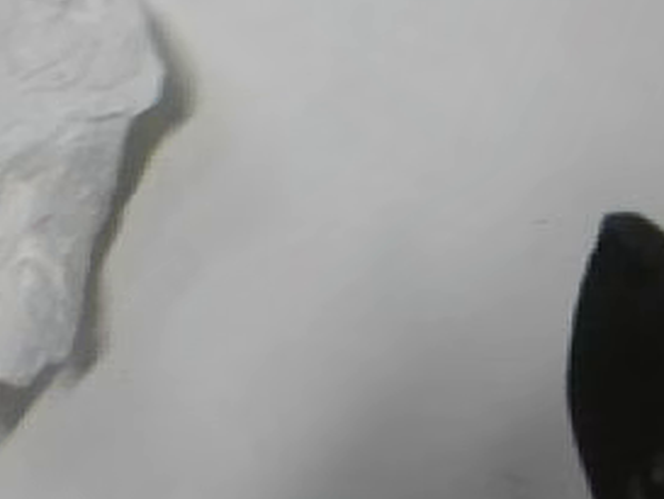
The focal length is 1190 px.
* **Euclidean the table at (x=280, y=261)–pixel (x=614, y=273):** 17.9 centimeters
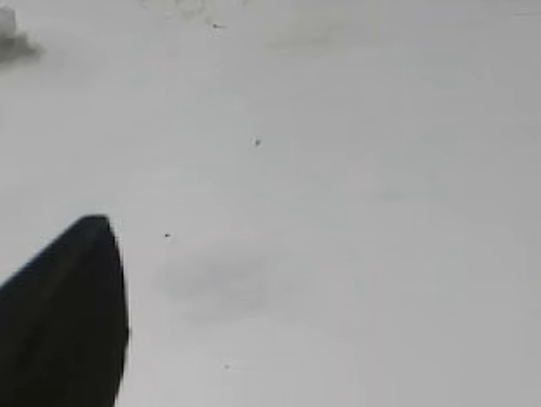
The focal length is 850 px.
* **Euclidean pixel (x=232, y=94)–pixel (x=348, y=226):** 10.4 centimeters
